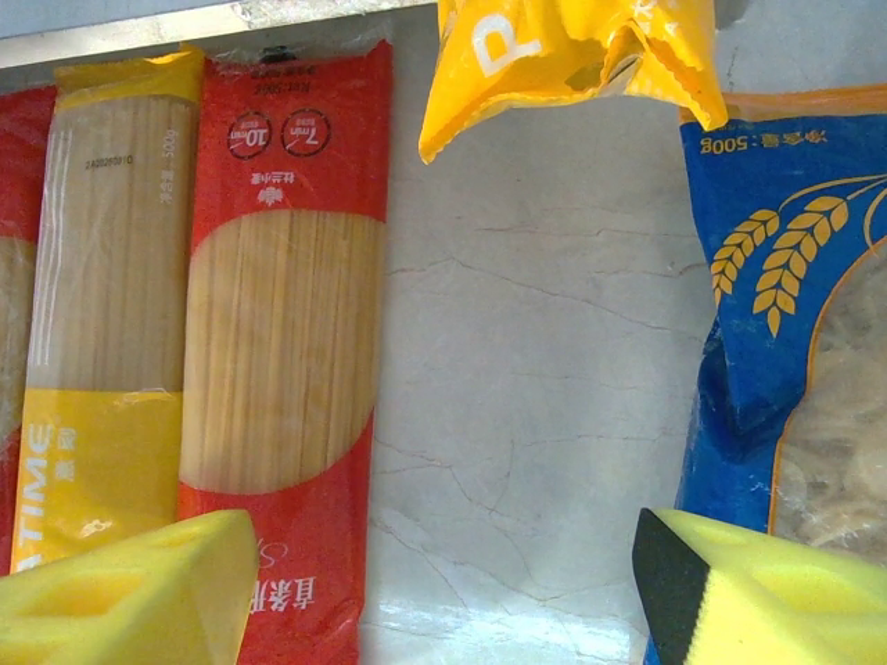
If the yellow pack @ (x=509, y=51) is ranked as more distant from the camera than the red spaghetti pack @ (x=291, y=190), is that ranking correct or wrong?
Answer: Wrong.
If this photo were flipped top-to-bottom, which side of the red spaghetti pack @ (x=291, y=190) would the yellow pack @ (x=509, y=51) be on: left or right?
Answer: Right.
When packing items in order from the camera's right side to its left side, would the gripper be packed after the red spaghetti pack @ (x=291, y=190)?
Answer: No.
